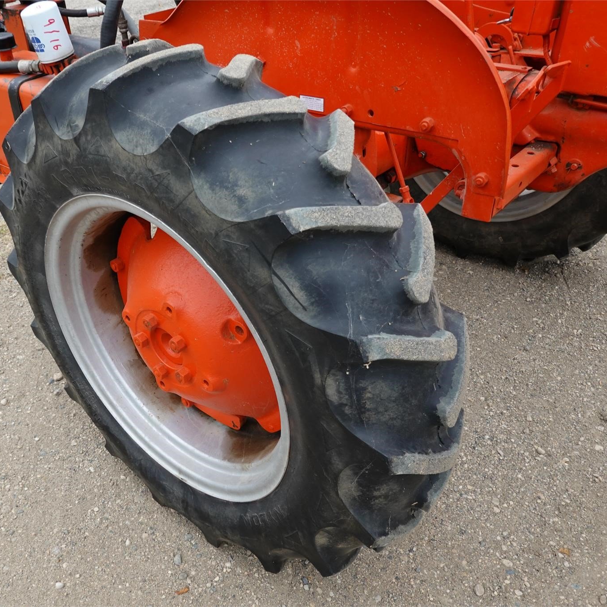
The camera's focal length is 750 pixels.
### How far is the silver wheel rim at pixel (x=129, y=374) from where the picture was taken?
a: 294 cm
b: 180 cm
b

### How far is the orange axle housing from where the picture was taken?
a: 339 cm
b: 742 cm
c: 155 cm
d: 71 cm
c

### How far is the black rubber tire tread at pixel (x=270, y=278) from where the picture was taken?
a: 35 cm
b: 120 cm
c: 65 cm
b

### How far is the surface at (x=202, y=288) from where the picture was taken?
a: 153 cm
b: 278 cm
a

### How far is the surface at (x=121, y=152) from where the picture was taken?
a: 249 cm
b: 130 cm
b

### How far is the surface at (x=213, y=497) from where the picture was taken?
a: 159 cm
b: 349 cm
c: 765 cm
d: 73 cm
a

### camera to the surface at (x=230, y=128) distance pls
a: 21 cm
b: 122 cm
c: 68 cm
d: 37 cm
b

